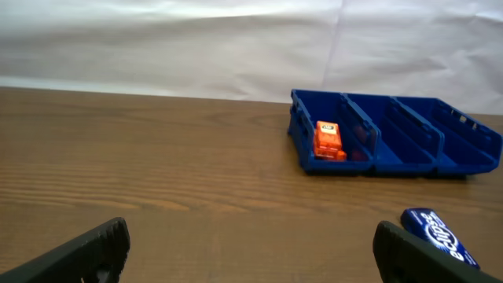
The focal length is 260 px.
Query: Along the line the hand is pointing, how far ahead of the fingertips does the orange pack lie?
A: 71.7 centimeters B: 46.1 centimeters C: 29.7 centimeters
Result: C
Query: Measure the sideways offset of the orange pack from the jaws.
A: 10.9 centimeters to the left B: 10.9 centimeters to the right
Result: B
